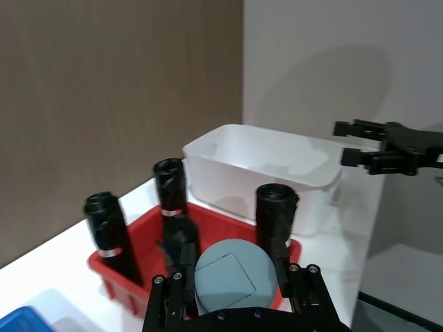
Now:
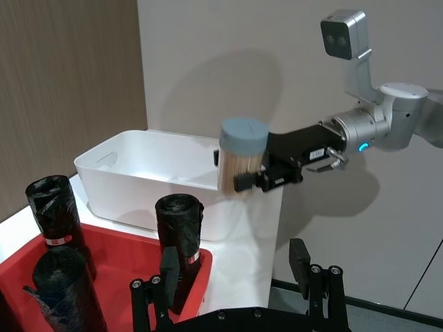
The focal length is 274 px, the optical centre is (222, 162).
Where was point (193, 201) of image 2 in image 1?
[289, 192]
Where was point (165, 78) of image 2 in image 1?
[263, 75]
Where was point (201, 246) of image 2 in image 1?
[290, 236]
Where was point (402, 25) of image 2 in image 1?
out of view
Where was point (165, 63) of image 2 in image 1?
[265, 61]
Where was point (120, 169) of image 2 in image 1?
[221, 158]
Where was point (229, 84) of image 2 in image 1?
[329, 81]
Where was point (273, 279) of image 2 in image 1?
[361, 291]
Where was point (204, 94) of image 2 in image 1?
[301, 91]
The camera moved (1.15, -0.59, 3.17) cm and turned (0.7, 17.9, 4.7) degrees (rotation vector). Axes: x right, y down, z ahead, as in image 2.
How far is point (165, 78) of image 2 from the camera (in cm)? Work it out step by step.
Same point in image 1: (263, 75)
Lens distortion: small
Corrected for the turn = (263, 75) rotated by (-0.7, -17.9, -4.7) degrees = (170, 79)
Parallax in x = 170 − 165 = 5 px, too small to triangulate
Depth ≈ 87.5 cm
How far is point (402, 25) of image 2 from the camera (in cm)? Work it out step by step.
Same point in image 1: out of view, so can't triangulate
Depth ≈ 67.3 cm
